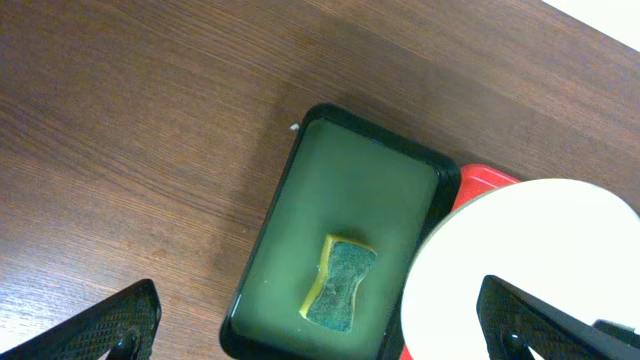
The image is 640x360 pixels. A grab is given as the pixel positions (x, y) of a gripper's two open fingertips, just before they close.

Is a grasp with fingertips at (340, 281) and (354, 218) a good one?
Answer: No

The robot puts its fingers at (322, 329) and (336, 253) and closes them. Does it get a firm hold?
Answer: No

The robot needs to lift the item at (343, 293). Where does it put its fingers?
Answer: [[308, 270], [361, 289]]

